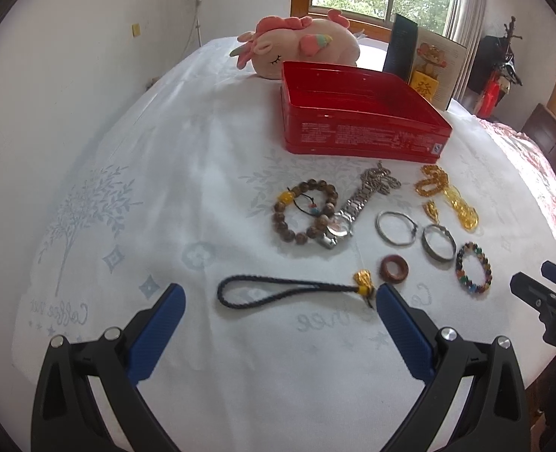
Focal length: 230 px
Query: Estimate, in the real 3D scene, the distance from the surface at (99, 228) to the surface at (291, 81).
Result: 42.9 cm
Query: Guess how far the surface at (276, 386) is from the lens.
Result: 14.5 cm
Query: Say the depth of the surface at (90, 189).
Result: 26.6 cm
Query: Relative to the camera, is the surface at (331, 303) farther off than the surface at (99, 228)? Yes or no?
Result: no
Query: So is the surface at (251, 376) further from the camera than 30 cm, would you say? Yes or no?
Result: no
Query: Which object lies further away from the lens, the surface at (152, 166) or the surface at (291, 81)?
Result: the surface at (291, 81)
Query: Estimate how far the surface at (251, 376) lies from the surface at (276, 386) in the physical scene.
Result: 2.1 cm
